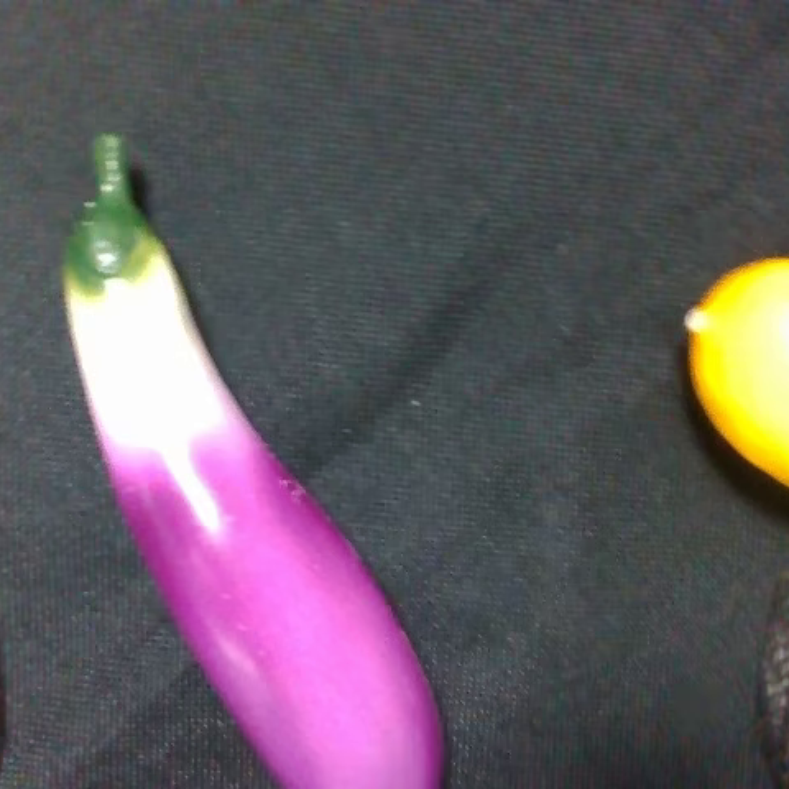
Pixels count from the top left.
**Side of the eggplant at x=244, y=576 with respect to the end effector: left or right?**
left

